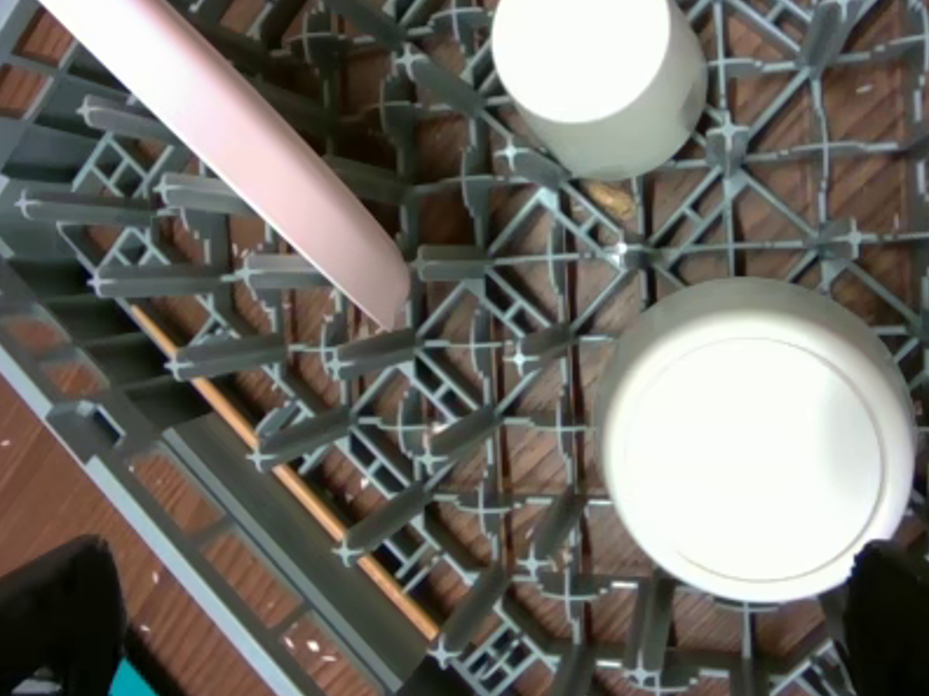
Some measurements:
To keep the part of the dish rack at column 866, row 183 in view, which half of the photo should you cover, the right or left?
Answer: left
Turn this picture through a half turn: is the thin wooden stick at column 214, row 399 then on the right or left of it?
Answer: right
